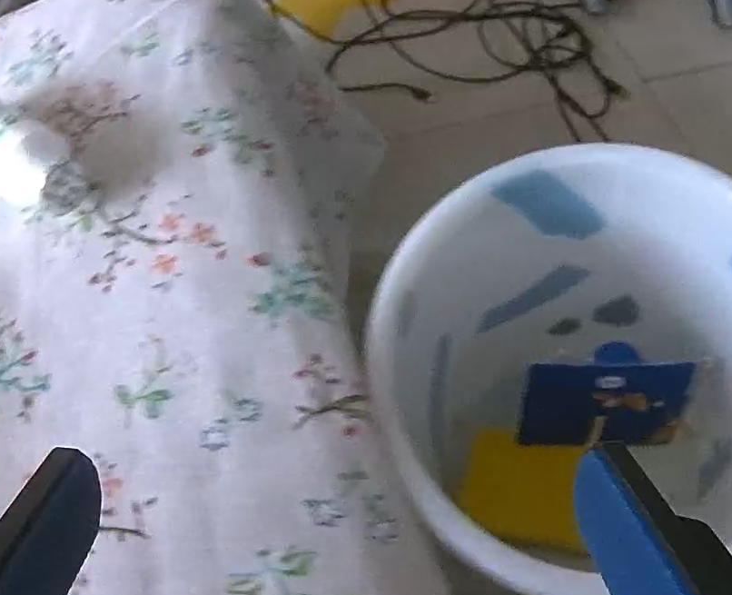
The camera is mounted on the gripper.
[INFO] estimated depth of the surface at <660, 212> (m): 0.264
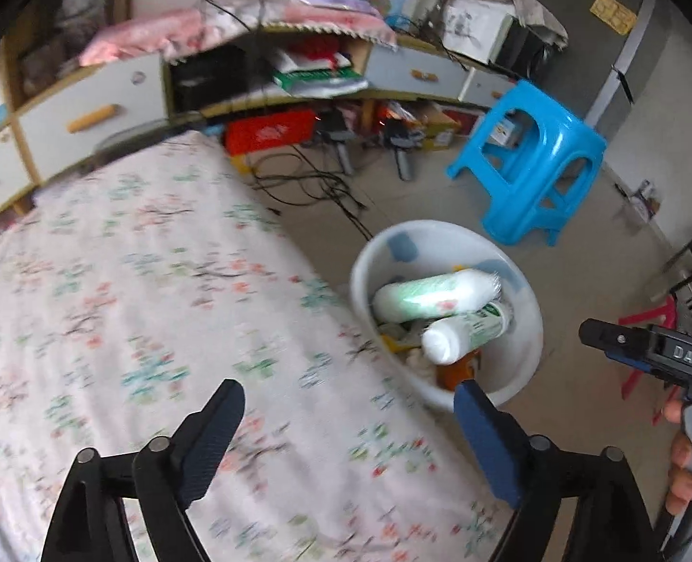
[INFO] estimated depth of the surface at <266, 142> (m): 0.754
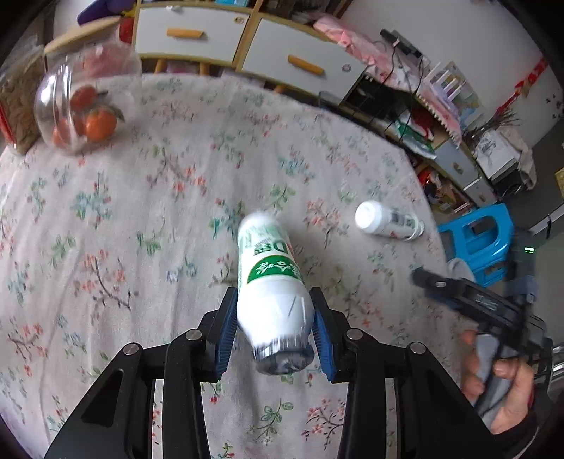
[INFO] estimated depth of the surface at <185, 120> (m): 0.201
